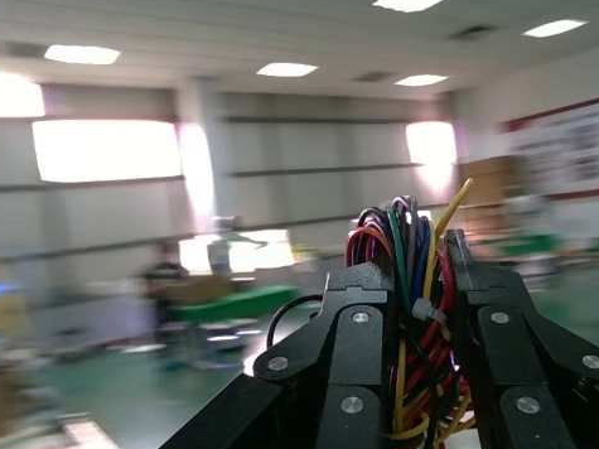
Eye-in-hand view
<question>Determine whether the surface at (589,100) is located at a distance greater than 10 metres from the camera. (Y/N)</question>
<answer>N</answer>
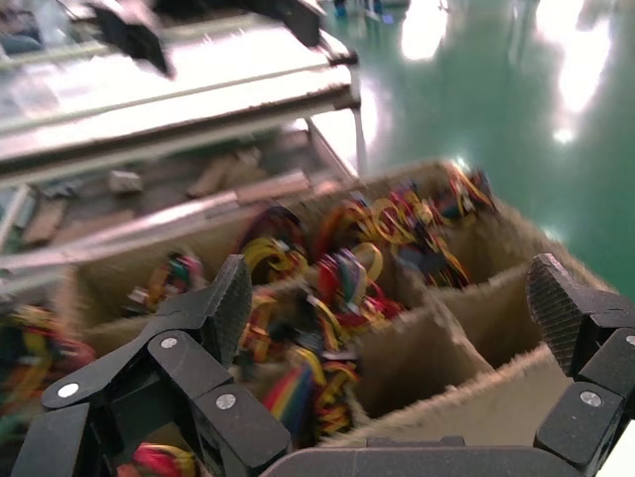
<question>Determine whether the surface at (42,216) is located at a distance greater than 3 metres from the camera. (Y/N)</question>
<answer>N</answer>
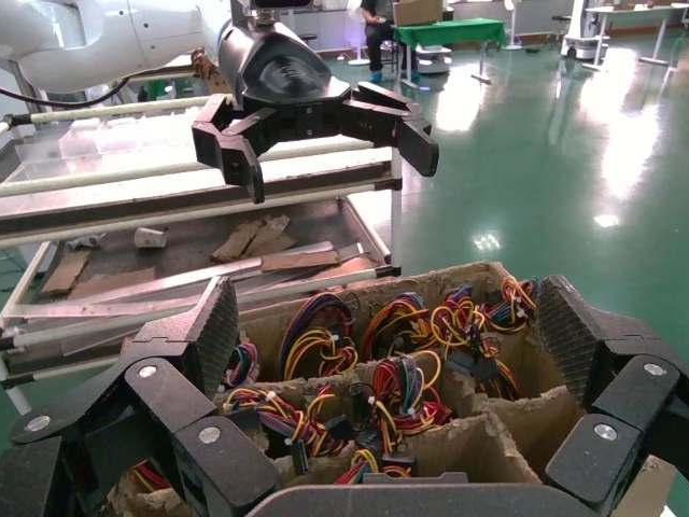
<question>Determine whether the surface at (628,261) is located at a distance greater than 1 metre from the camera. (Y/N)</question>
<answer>Y</answer>
